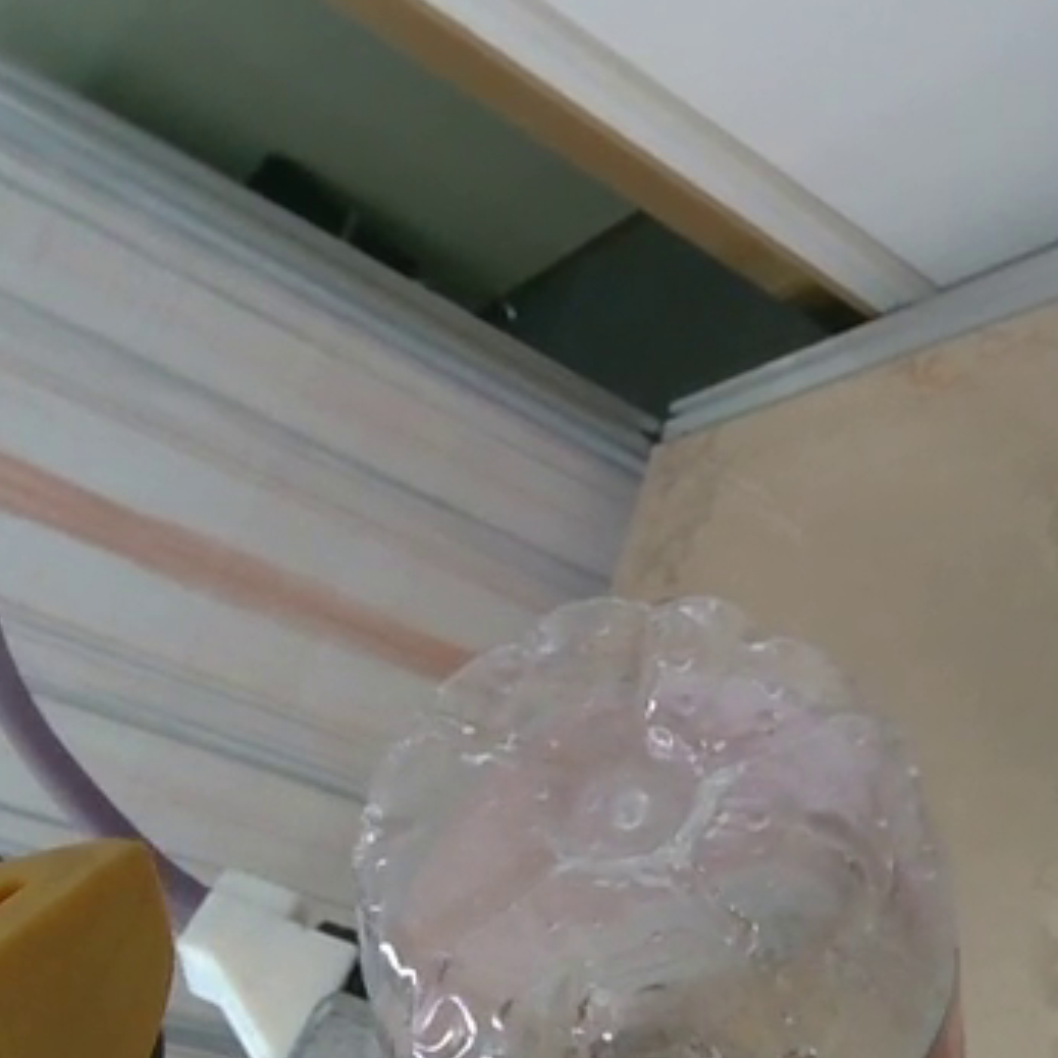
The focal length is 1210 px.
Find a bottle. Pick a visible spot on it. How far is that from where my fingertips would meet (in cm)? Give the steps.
Where the fingertips would meet: at (705, 897), depth ≈ 9.4 cm
Bottle: at (658, 915), depth ≈ 10.0 cm
Ahead = object depth - fingertip depth = 10.0 - 9.4 = 0.6 cm
Right of the fingertips ≈ -0.4 cm
Down from the fingertips ≈ 0.4 cm
Distance = sqrt(ahead^2 + right^2 + down^2) = sqrt(0.6^2 + (-0.4)^2 + 0.4^2) = 0.8 cm
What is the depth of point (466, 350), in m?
0.996
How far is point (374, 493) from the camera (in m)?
0.955
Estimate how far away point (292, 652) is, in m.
0.896
